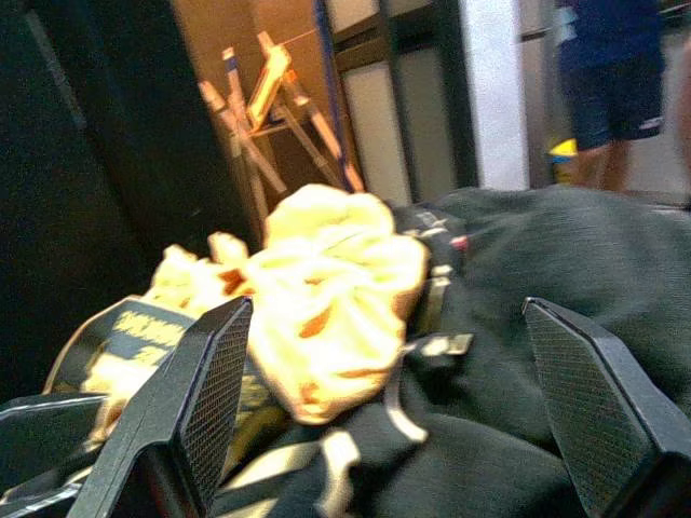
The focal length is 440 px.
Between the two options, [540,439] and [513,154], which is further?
[513,154]

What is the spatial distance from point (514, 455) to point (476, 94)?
105.9 cm

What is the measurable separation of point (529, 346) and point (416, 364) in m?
0.03

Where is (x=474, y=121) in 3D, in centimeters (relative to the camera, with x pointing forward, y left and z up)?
(103.0, -30.6, 31.0)

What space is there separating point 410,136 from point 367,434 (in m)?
0.96

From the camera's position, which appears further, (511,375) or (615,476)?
(511,375)

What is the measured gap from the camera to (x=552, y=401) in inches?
3.82

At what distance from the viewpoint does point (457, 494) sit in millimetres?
99

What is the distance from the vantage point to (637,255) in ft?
0.45

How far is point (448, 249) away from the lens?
176mm

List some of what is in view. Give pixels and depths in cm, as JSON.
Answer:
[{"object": "black garment", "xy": [540, 248], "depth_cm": 15.1}, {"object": "yellow shirt", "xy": [334, 282], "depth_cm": 16.3}]

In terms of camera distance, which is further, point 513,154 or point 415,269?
point 513,154

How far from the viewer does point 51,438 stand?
13.5 cm

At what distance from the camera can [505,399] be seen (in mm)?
119

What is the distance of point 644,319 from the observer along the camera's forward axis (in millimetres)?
127

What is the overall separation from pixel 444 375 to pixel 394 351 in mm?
16

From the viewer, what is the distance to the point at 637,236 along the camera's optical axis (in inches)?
5.60

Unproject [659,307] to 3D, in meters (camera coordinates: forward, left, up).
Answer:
(0.128, -0.093, -0.016)
